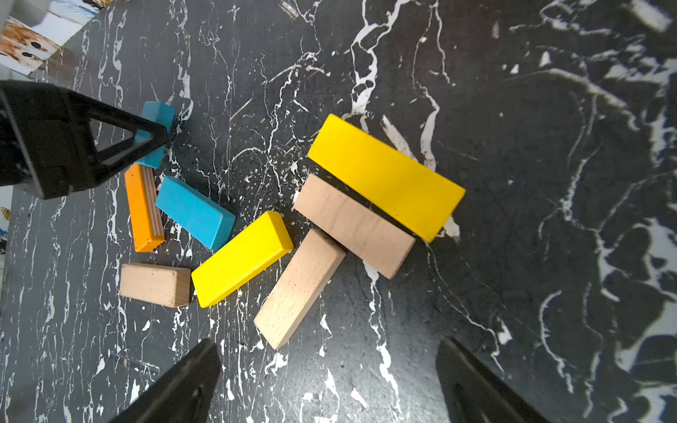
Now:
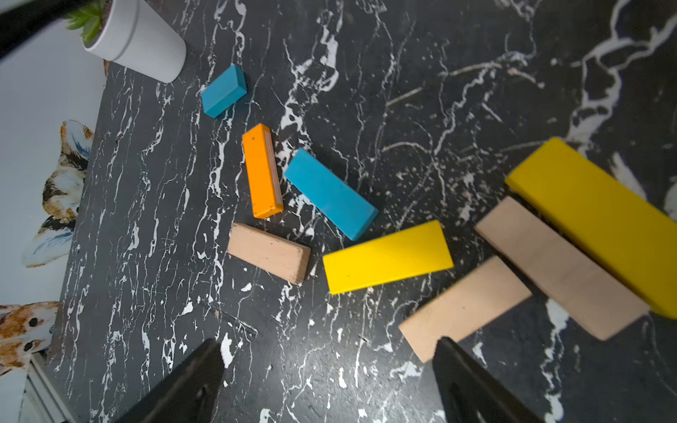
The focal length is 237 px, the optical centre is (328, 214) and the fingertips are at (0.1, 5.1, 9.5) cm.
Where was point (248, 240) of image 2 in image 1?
[133, 277]
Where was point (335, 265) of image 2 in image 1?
[200, 278]
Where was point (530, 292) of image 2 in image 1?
[342, 254]
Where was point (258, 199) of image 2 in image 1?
[138, 234]
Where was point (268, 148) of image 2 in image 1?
[146, 183]
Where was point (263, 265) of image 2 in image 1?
[149, 298]
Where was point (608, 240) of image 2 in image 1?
[376, 189]
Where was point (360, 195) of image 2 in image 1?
[220, 206]
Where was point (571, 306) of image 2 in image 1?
[364, 255]
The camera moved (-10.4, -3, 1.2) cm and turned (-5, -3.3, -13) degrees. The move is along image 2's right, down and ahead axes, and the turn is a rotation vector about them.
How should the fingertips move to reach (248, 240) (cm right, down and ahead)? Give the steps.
Match in image 1: (133, 277)
Lens distortion: small
With the camera's turn undone = (133, 277) rotated by (5, 3.3, 13) degrees = (150, 212)
Disparity in x = 150 - 248 = -98 px
Pixels from centre = 150 - 328 = -178 px
Depth = (focal length × move right - pixels from centre × move ahead) / disparity = (237 × (-10.4) - (-178) × 1.2) / (-98) = (-2464.8 - (-213.6)) / (-98) = -2251.2 / (-98) = 23.0 cm
Right of the camera = (x - centre x) × depth / focal length = (248 - 328) × 23.0 / 237 = -7.8 cm
Down from the camera = (y - centre y) × depth / focal length = (240 - 214) × 23.0 / 237 = 2.5 cm
From the fingertips = (right, down, depth) - fingertips = (-7.8, 2.5, 23.0) - (0.1, 5.1, 9.5) = (-7.9, -2.6, 13.5) cm
If I closed now, would that point be between the fingertips? no
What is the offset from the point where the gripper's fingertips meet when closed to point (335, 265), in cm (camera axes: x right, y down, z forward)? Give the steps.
Match in image 1: (200, 278)
Lens distortion: small
With the camera's turn undone = (200, 278) rotated by (5, 3.3, 13) degrees = (210, 228)
Disparity in x = 210 - 335 = -125 px
Pixels from centre = 210 - 328 = -118 px
Depth = (focal length × move right - pixels from centre × move ahead) / disparity = (237 × (-10.4) - (-118) × 1.2) / (-125) = (-2464.8 - (-141.6)) / (-125) = -2323.2 / (-125) = 18.6 cm
Right of the camera ≈ 0.5 cm
Down from the camera ≈ 3.8 cm
From the fingertips = (right, down, depth) - fingertips = (0.5, 3.8, 18.6) - (0.1, 5.1, 9.5) = (0.4, -1.3, 9.1) cm
If I closed now, would that point be between the fingertips? no
